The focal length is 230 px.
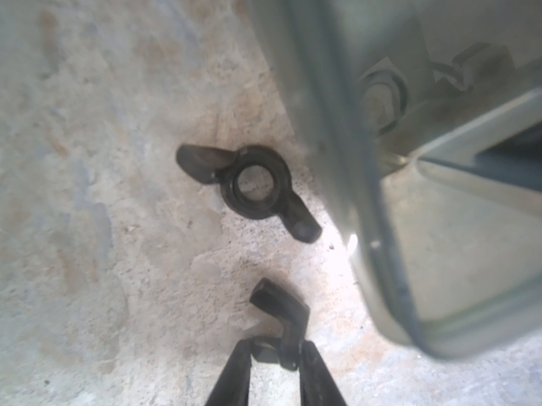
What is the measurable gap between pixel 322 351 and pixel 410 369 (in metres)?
0.046

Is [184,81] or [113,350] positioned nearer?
[184,81]

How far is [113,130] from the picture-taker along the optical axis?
6.8cm

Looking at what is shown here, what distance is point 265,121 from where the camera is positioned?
6.9 cm

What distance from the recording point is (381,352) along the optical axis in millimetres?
101

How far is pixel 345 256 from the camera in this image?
0.276ft

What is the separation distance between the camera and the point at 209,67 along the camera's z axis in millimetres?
64

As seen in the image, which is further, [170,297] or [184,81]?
[170,297]

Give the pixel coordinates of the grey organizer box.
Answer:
[357,197]

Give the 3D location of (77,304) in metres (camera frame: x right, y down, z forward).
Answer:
(-0.071, 0.035, 0.084)

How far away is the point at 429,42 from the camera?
6.5 centimetres

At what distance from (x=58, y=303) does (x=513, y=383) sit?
21.0 cm

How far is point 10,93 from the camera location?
0.208 ft

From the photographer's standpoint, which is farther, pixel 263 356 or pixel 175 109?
pixel 263 356

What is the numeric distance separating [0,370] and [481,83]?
0.645ft

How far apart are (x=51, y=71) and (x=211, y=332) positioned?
0.092 m

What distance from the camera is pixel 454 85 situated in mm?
69

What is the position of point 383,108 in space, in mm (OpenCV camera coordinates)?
(33, -26, 70)

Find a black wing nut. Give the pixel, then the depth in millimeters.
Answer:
(287, 321), 85 millimeters
